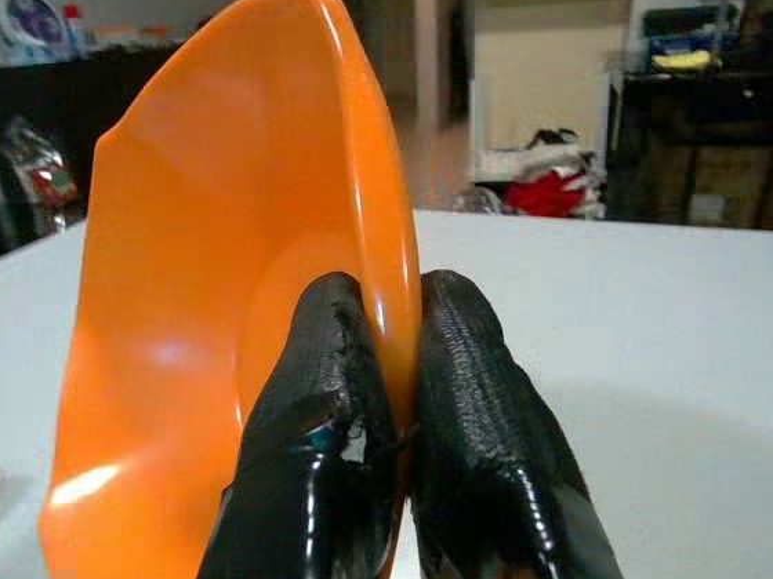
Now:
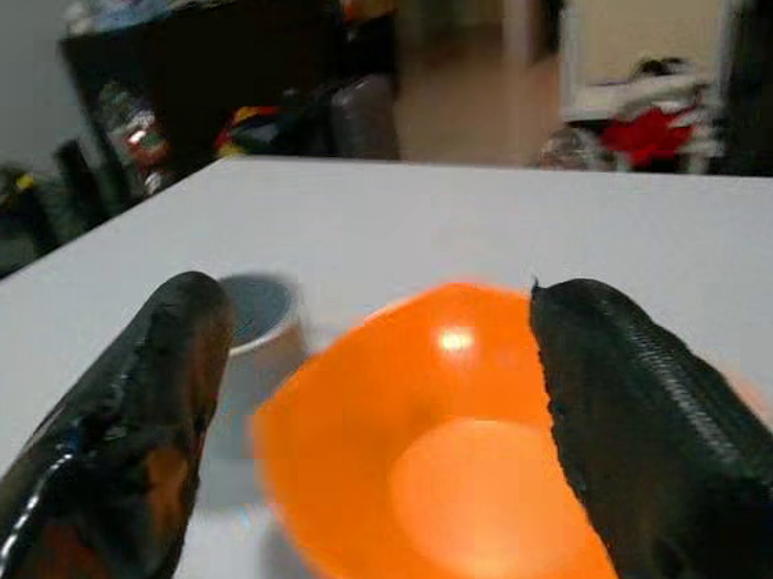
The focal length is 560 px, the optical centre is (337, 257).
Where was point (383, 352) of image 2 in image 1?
hidden
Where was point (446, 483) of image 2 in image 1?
hidden
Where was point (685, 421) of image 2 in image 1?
on the gripper
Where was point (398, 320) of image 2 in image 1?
hidden
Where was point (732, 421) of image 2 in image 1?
on the gripper
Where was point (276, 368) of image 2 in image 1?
hidden
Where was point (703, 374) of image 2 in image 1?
on the gripper
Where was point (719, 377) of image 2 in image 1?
on the gripper
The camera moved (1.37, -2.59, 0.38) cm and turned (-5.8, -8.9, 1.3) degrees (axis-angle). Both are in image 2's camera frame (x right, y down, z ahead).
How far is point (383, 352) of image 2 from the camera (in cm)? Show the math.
In image 1: hidden, so can't triangulate
Estimated depth ≈ 32.3 cm
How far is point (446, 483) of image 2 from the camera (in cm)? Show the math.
In image 1: hidden, so can't triangulate
Estimated depth ≈ 29.6 cm
